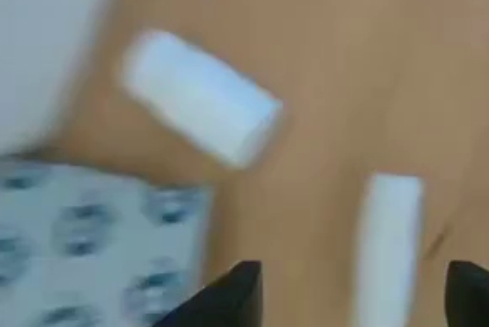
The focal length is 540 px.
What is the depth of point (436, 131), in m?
0.269
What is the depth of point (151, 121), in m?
0.288
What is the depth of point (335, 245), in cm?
27.7
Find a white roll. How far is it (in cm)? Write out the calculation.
Position in the image: (389, 228)
Edges: (358, 256), (416, 259)
Apparent span = √((416 − 358)² + (259 − 256)²) = 58 px
True span ≈ 2.7 cm
Depth = focal length × true span / apparent span = 540 × 2.7 / 58 = 25.1 cm
